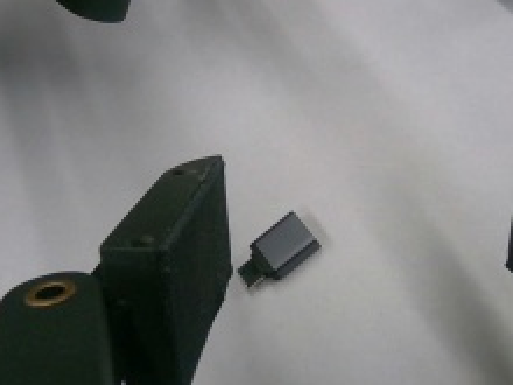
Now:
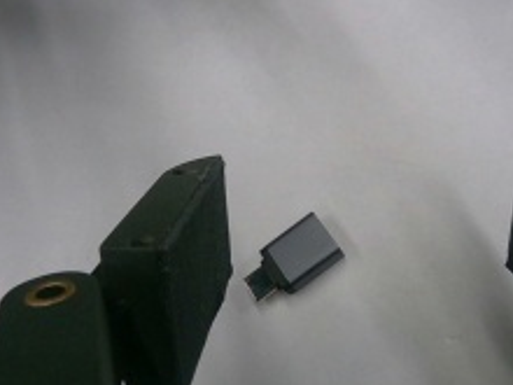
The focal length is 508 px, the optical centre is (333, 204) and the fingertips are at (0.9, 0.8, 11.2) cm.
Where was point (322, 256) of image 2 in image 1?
[302, 247]
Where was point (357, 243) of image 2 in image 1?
[333, 237]
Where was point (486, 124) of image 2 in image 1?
[438, 133]
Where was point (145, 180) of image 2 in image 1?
[149, 183]
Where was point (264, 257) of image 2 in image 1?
[253, 251]
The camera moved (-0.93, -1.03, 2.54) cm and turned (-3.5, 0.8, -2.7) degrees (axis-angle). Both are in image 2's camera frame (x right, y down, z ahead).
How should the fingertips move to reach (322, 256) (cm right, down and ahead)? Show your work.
Match in image 1: (302, 247)
Lens distortion: small
Corrected for the turn = (302, 247) rotated by (3.5, -0.8, 2.7) degrees = (294, 214)
Shift in y = 214 − 256 = -42 px
Pixels from centre = 214 − 204 = 10 px
Depth = (focal length × move down − pixels from centre × move ahead) / shift = (508 × (-1.03) − 10 × 2.54) / (-42) = (-523.24 − 25.4) / (-42) = -548.64 / (-42) = 13.1 cm
Right of the camera = (x − centre x) × depth / focal length = (322 − 333) × 13.1 / 508 = -0.3 cm
Down from the camera = (y − centre y) × depth / focal length = (256 − 204) × 13.1 / 508 = 1.3 cm
From the fingertips = (right, down, depth) − fingertips = (-0.3, 1.3, 13.1) − (0.9, 0.8, 11.2) = (-1.2, 0.5, 1.9) cm
Between the fingers? no
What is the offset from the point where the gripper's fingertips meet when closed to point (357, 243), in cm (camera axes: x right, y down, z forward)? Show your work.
Match in image 1: (333, 237)
Lens distortion: small
Corrected for the turn = (333, 237) rotated by (3.5, -0.8, 2.7) degrees = (325, 206)
Shift in y = 206 − 243 = -37 px
Pixels from centre = 206 − 204 = 2 px
Depth = (focal length × move down − pixels from centre × move ahead) / shift = (508 × (-1.03) − 2 × 2.54) / (-37) = (-523.24 − 5.08) / (-37) = -528.32 / (-37) = 14.3 cm
Right of the camera = (x − centre x) × depth / focal length = (357 − 333) × 14.3 / 508 = 0.7 cm
Down from the camera = (y − centre y) × depth / focal length = (243 − 204) × 14.3 / 508 = 1.1 cm
From the fingertips = (right, down, depth) − fingertips = (0.7, 1.1, 14.3) − (0.9, 0.8, 11.2) = (-0.2, 0.3, 3.1) cm
Between the fingers? no
